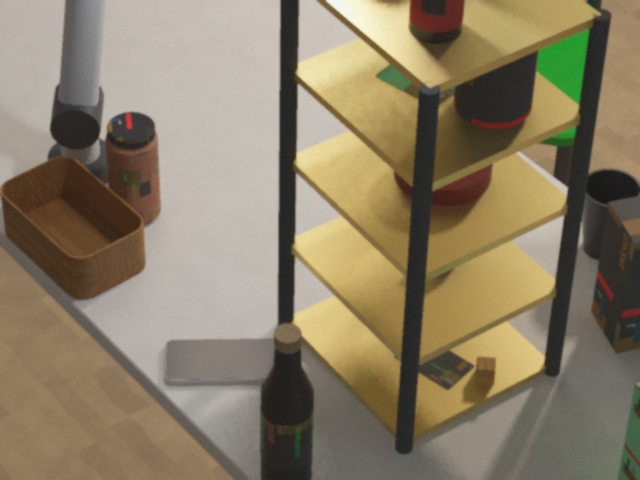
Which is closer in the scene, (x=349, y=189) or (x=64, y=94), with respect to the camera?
(x=349, y=189)

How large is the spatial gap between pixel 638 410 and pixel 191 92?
3.072 ft

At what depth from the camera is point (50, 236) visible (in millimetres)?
2612

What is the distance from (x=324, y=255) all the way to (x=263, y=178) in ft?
1.138

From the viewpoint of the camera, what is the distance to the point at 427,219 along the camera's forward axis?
6.903ft

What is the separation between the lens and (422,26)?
2.041 meters

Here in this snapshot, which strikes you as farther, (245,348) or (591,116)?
(245,348)

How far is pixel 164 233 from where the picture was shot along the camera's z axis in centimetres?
262.5

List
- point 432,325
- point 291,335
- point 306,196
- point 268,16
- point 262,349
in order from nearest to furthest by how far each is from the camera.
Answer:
1. point 291,335
2. point 432,325
3. point 262,349
4. point 306,196
5. point 268,16

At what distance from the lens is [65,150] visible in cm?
266.0

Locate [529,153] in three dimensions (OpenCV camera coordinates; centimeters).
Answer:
(43.9, -18.1, 420.2)

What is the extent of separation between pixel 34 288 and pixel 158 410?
16.05 inches

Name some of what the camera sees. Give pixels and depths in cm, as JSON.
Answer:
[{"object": "bottle", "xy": [286, 411], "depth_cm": 220.7}, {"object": "block", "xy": [485, 370], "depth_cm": 240.4}]

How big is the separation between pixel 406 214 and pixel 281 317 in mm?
301

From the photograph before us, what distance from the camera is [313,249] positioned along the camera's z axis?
7.865ft

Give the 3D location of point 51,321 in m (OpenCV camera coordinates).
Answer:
(-0.510, 0.155, 3.804)

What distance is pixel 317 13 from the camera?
299.5 centimetres

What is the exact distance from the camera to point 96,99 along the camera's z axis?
2615 millimetres
